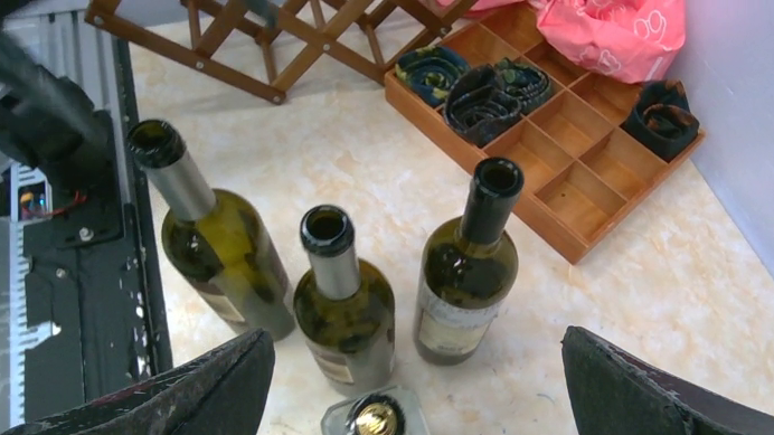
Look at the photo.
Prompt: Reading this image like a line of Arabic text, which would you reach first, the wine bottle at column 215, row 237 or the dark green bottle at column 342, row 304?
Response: the dark green bottle

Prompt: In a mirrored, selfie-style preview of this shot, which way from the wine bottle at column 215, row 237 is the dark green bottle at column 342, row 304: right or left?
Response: left

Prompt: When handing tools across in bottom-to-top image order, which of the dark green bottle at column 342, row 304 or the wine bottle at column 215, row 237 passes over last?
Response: the wine bottle

